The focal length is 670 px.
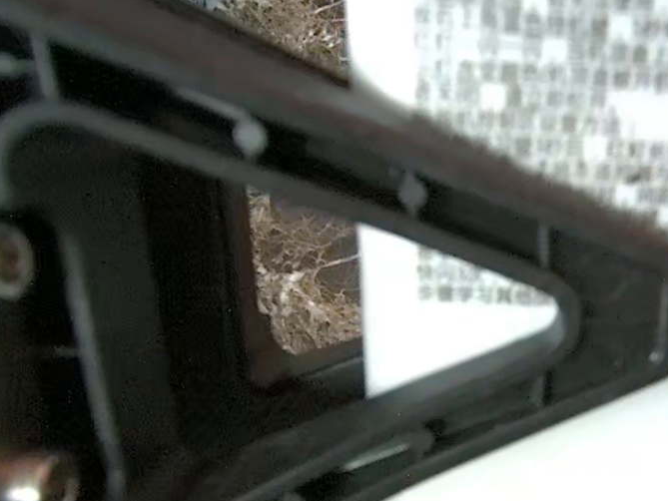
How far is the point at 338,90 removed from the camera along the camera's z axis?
0.243 ft

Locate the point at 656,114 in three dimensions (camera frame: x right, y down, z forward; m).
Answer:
(0.035, -0.014, 0.070)

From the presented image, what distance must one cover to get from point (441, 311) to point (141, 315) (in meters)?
0.03

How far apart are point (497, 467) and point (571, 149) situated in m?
0.04

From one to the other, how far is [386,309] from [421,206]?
0.052ft

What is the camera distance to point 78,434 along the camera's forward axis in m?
0.08

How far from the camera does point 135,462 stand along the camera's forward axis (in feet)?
0.26

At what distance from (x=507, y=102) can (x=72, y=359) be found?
0.165 feet

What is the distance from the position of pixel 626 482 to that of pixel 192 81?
0.07m

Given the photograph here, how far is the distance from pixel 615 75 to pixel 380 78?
2.5 centimetres

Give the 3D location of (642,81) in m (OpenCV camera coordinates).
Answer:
(0.033, -0.017, 0.069)

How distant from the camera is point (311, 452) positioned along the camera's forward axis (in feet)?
0.25

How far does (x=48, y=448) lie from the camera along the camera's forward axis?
0.07 metres

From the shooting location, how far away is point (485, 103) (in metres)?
0.07

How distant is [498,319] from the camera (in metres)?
0.08

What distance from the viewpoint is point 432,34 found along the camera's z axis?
0.07 meters

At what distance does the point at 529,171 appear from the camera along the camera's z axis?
0.241 feet

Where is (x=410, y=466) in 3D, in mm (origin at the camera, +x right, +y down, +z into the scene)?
(9, 23, 75)
